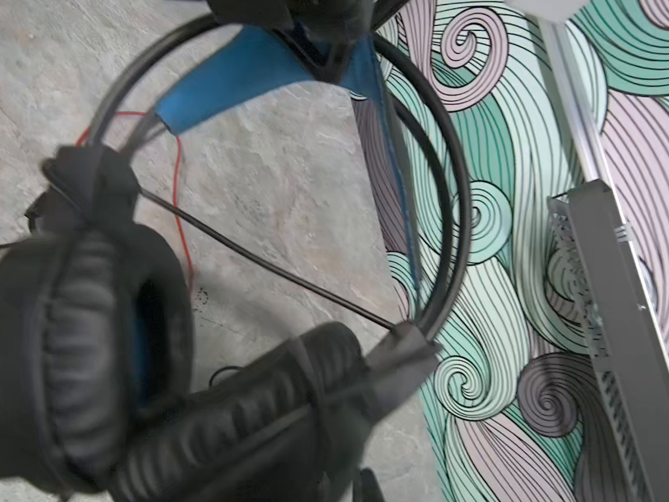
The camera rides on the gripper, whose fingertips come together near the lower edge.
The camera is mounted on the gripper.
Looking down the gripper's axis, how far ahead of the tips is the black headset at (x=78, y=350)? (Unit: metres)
Approx. 0.04 metres

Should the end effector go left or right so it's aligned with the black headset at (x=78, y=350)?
Left

